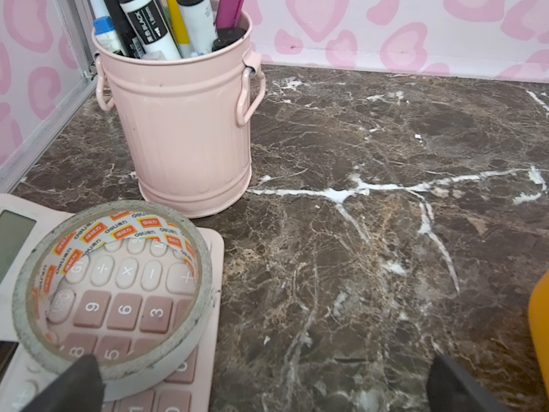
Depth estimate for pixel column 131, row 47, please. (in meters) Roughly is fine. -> roughly 0.18 m
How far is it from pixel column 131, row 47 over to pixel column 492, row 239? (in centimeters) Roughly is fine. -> roughly 27 cm
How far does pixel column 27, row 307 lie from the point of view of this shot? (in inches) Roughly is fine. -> roughly 6 in
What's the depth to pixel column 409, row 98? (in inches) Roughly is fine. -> roughly 14 in
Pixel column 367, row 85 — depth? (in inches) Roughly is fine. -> roughly 15 in
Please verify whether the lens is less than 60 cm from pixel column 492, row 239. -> yes
